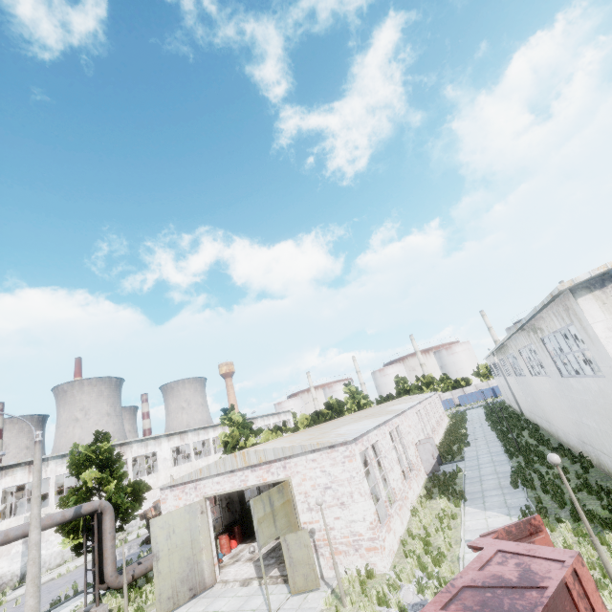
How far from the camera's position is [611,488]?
13.7 metres

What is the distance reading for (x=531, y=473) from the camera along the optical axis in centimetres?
1777

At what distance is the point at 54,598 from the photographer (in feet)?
67.5

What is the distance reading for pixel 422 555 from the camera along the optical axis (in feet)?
41.7

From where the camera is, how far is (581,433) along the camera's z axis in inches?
642

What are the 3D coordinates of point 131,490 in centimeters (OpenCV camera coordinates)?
(-1146, 1209, 2009)

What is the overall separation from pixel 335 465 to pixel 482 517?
753 centimetres

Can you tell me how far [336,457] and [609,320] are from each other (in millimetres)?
11307

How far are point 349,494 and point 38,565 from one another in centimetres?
1244

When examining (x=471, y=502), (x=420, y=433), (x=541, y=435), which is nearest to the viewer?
(x=471, y=502)

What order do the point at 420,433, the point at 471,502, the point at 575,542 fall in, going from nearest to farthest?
the point at 575,542 → the point at 471,502 → the point at 420,433

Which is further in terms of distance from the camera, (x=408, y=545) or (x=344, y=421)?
(x=344, y=421)

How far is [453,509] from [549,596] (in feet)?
47.6

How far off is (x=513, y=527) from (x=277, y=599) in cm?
1101

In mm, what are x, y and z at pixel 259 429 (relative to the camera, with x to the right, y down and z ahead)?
(-4945, 13203, 32625)

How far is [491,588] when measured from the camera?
481cm

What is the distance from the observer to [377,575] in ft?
40.0

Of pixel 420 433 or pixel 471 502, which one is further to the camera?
pixel 420 433

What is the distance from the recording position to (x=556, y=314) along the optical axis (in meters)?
12.4

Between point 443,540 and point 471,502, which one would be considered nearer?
point 443,540

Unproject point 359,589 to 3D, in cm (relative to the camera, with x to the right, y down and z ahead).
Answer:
(201, 1074, 1159)

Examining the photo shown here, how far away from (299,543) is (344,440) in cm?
448

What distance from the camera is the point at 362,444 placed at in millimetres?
15125
